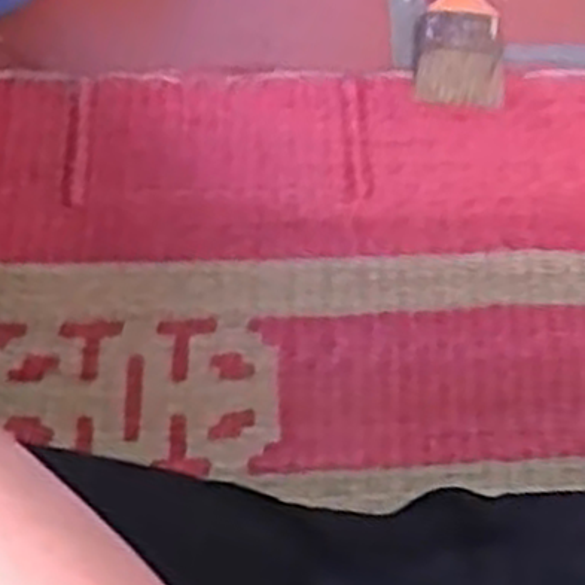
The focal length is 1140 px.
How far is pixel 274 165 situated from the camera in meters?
0.62

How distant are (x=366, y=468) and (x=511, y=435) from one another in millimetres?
73

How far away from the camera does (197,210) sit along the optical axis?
603 millimetres

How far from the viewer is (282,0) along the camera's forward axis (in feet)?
2.21

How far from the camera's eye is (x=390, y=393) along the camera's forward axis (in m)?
0.56

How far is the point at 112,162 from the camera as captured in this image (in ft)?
2.01

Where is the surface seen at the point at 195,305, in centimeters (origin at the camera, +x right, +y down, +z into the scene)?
(-4.9, 0.7, 58.2)

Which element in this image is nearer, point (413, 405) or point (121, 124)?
point (413, 405)

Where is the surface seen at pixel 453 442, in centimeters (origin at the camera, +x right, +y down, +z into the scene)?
(7.8, 7.3, 55.7)

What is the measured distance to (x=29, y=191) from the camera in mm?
601

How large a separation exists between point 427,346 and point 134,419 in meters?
0.15

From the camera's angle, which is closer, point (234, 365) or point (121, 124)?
point (234, 365)

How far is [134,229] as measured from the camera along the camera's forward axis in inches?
23.44

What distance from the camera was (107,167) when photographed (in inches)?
24.03

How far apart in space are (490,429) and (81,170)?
0.826ft

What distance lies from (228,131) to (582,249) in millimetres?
202

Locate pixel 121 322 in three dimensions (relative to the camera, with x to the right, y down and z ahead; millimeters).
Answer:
(-86, 15, 577)

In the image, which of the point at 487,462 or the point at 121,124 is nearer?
the point at 487,462

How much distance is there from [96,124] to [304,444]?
211mm

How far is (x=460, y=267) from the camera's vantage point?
0.60 m

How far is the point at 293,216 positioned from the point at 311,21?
0.14 metres
